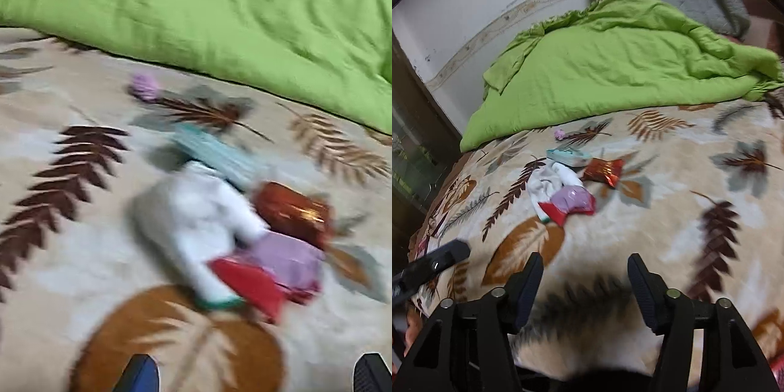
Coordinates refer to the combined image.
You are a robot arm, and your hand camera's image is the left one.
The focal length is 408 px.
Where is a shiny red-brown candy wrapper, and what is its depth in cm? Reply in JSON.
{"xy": [293, 210], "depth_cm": 33.0}
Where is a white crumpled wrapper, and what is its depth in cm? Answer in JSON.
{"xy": [188, 227], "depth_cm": 25.0}
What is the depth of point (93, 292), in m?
0.231
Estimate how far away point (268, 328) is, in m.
0.265
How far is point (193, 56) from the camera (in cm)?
45.8
